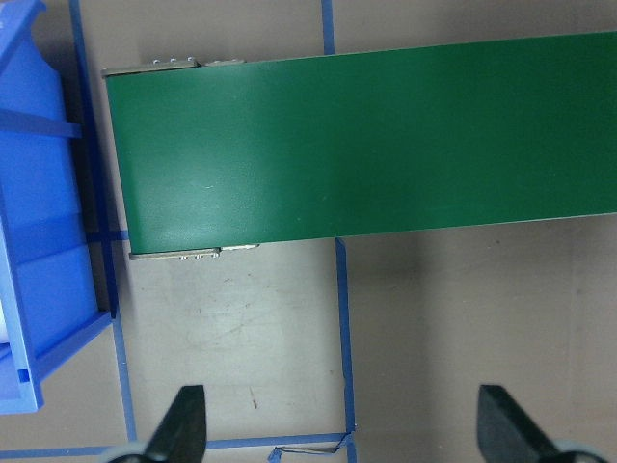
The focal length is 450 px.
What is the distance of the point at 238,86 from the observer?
1.211 ft

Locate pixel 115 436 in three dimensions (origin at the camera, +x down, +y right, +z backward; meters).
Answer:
(0.222, -0.214, -0.487)

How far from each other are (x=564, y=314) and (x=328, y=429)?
0.277 metres

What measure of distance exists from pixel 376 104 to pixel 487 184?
0.380 ft

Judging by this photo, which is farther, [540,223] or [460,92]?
[540,223]

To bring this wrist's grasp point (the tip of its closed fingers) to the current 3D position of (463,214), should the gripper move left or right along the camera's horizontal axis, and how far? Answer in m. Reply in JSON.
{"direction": "right", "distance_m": 0.118}

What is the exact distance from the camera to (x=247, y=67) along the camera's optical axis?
1.204ft

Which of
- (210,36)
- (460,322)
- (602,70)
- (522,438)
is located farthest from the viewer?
(460,322)

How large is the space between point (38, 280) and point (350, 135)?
0.285 m

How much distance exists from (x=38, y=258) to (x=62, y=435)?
235mm

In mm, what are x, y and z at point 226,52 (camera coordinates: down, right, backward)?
(-173, -81, -429)

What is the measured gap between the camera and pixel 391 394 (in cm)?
47.9

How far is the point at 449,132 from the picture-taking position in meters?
0.374

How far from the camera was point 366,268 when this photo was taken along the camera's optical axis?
1.506 ft

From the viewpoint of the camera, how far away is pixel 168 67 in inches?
14.45

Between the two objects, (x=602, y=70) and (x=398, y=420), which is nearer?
(x=602, y=70)

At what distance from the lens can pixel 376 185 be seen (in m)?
0.381

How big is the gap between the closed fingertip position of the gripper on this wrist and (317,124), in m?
0.260

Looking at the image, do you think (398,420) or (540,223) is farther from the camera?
(398,420)

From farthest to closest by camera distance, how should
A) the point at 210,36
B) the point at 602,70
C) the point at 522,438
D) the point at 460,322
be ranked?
the point at 460,322, the point at 210,36, the point at 602,70, the point at 522,438

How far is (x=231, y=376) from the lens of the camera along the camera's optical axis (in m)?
0.476

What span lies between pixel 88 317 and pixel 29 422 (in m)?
0.156

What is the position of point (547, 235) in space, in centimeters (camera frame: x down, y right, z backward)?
(0.2, 24.0, -45.4)

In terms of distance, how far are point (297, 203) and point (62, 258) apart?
222 mm

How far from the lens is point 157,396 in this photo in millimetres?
480

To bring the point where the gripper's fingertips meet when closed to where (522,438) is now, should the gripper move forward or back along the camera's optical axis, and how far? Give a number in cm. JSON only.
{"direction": "back", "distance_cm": 4.6}

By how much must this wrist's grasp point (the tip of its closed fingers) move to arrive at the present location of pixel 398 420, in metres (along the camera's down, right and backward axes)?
(0.144, 0.082, -0.323)
